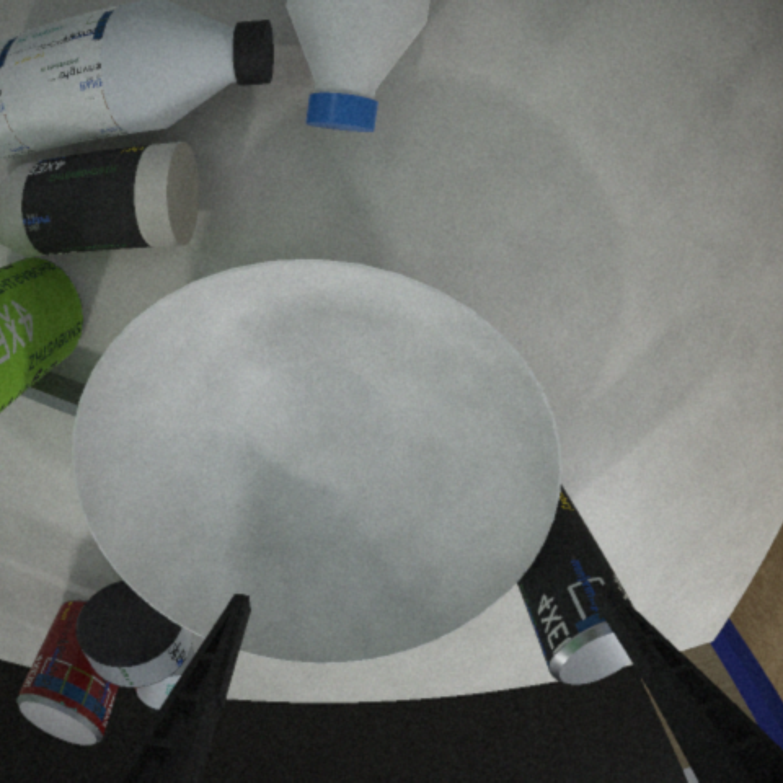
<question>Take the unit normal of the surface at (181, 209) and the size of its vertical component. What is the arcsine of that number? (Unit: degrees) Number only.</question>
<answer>0</answer>
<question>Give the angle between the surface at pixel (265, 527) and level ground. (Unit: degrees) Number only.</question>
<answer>38</answer>
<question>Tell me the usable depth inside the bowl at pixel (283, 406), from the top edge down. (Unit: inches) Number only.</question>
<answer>3.1</answer>
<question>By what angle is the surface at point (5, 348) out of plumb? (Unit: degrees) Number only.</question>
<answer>0</answer>
